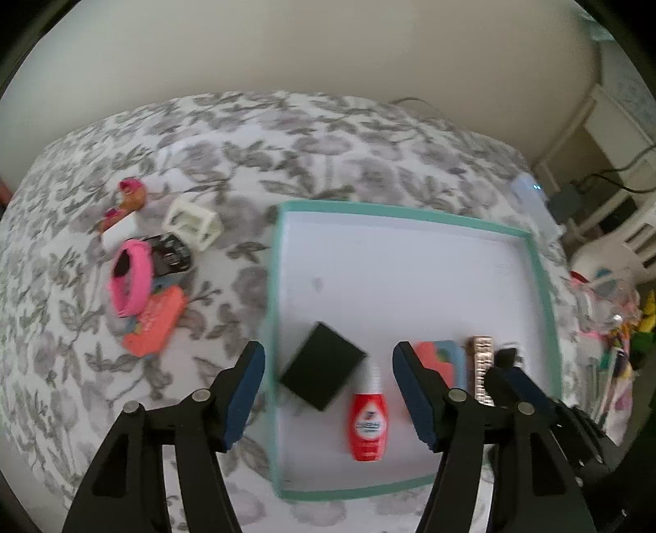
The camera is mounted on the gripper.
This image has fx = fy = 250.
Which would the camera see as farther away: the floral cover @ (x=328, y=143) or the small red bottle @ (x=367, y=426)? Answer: the floral cover
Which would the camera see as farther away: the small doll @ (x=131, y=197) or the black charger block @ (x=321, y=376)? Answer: the small doll
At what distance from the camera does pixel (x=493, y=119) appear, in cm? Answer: 33.9 cm
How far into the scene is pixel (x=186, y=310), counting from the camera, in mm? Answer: 193 mm
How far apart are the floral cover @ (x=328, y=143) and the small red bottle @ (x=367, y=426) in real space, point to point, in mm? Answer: 300 mm
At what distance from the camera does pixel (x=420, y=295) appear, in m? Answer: 0.214 m
